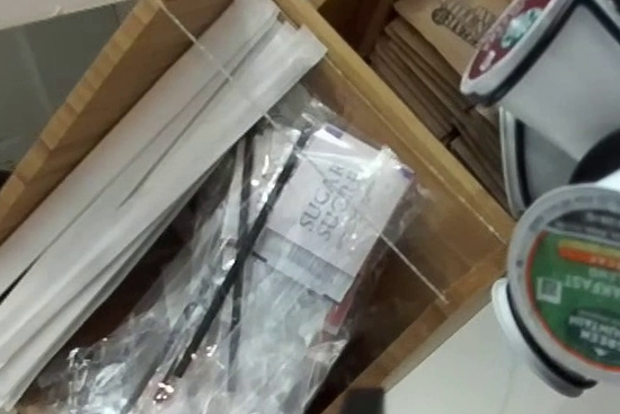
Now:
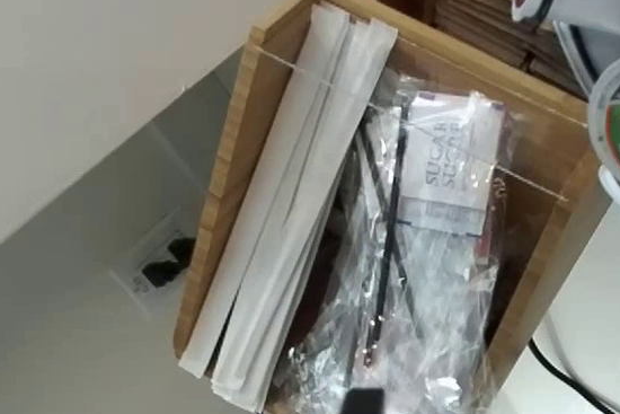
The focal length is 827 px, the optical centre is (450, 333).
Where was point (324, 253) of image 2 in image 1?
[156, 255]
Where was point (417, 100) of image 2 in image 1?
[321, 132]
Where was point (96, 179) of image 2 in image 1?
out of view
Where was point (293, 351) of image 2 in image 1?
[76, 353]
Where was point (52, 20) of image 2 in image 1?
out of view
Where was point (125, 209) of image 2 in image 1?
out of view
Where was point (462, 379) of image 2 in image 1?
out of view
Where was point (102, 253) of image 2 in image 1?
out of view
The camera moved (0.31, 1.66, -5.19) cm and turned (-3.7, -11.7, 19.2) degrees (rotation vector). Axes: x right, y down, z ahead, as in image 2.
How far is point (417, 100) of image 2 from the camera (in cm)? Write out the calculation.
In image 1: (321, 132)
Lens distortion: small
Without the rotation = (321, 132) rotated by (3.7, 11.7, -19.2) degrees = (420, 106)
Shift in y = 106 - 100 = 6 px, too small to triangulate
Depth ≈ 39.5 cm
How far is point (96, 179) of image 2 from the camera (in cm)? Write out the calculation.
In image 1: out of view, so can't triangulate
Depth ≈ 84.4 cm
